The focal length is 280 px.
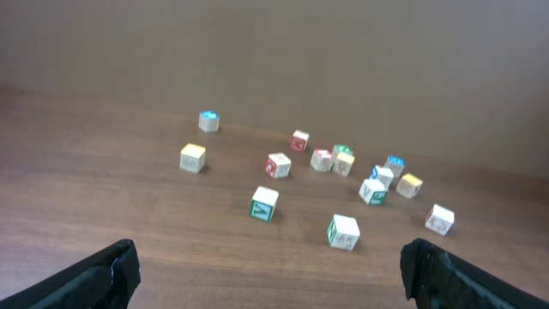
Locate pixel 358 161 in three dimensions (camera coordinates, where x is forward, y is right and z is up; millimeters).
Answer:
(594, 178, -14)

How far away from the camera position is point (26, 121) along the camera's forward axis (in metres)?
0.452

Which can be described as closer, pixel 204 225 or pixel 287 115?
pixel 204 225

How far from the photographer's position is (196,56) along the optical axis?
21.71 inches

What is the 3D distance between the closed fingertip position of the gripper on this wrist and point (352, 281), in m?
0.261

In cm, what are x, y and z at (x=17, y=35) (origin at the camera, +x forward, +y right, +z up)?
(51.4, -47.9, 22.3)

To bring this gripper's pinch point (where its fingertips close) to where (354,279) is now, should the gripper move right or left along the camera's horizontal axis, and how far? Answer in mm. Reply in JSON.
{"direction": "right", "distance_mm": 93}

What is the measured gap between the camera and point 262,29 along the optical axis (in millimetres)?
535

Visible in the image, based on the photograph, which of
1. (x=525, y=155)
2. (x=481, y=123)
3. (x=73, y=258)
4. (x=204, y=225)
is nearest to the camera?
(x=73, y=258)

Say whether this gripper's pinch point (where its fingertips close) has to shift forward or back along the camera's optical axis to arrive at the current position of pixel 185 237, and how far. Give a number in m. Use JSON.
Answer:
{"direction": "forward", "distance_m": 0.224}

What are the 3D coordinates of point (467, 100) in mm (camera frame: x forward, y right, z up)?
(636, 445, 125)

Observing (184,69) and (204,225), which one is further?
(184,69)

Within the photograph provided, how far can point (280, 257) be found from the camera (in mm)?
322

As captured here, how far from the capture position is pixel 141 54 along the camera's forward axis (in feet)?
1.780

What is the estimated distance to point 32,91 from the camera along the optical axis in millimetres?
544

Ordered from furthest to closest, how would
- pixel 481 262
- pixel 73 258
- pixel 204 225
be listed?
pixel 481 262 → pixel 204 225 → pixel 73 258

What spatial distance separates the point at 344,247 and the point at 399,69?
420 millimetres

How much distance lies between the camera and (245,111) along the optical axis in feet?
2.015

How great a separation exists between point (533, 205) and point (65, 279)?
0.812m

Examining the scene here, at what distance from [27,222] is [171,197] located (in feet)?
0.487

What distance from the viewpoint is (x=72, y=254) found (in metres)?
0.270

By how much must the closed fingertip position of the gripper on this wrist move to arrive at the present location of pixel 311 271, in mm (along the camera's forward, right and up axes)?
(219, 43, -98)

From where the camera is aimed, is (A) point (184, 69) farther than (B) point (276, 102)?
No

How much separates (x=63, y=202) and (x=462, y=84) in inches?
29.93

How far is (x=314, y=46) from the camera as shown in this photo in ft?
1.825

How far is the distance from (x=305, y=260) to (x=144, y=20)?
503 millimetres

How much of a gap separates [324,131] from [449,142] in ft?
1.060
